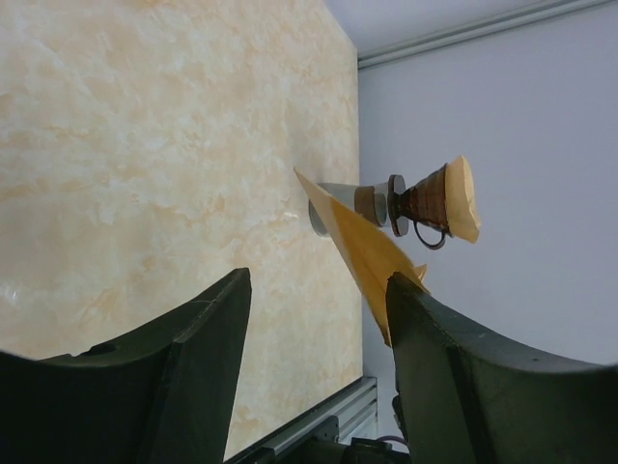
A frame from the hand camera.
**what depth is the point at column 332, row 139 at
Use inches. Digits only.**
27.4

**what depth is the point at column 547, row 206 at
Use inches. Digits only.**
27.4

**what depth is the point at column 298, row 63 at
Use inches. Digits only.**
23.5

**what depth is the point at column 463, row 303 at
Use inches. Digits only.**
29.3

